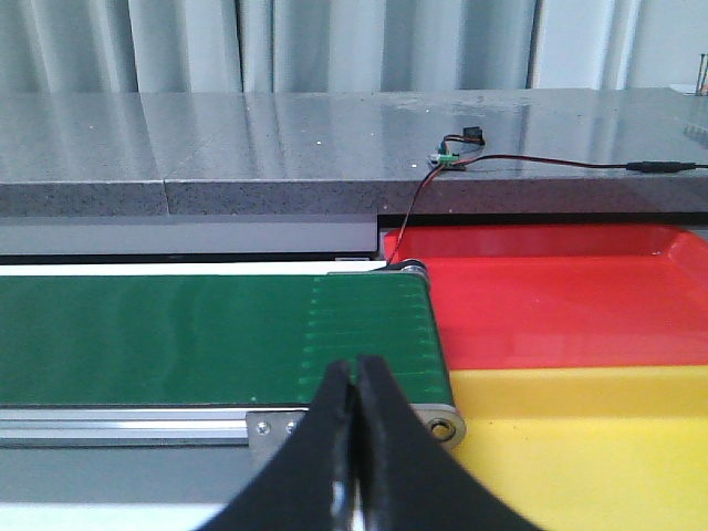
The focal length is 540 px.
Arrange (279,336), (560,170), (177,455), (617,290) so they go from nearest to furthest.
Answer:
(177,455)
(279,336)
(617,290)
(560,170)

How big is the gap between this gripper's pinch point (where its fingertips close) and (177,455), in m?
0.23

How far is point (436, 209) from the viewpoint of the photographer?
1.863 feet

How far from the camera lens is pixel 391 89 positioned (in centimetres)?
112.0

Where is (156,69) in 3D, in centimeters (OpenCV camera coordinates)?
(-40.7, -38.4, 115.0)

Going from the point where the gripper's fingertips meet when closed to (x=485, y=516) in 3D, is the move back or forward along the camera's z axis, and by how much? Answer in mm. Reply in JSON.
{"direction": "back", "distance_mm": 54}

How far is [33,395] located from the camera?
30.1 centimetres

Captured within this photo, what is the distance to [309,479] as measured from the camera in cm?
7.1

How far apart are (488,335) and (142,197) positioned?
372 mm

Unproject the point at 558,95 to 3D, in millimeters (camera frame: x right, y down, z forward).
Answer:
(387, -292, 1022)

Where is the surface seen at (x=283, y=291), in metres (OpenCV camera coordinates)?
(-0.049, 0.029, 0.401)

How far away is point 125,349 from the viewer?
1.114ft

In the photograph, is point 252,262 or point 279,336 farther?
point 252,262

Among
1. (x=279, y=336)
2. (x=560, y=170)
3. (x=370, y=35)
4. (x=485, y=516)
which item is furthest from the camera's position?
(x=370, y=35)

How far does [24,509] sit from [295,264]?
0.34 m

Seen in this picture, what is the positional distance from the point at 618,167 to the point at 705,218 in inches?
4.55

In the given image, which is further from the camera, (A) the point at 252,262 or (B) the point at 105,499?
(A) the point at 252,262

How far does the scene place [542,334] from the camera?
0.46 meters

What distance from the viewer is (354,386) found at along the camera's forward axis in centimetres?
10.0

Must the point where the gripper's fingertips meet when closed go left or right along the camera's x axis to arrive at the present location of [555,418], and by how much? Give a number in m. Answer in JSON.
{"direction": "right", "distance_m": 0.135}

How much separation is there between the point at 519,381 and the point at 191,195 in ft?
1.22

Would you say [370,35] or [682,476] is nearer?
[682,476]

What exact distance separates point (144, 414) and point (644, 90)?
110.0cm

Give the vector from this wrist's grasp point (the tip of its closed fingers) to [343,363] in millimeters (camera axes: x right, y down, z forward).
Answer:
(-4, -10, -6)

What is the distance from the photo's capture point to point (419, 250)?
0.59m

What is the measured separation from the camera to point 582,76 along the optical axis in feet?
3.56

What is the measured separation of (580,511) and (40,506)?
0.31 metres
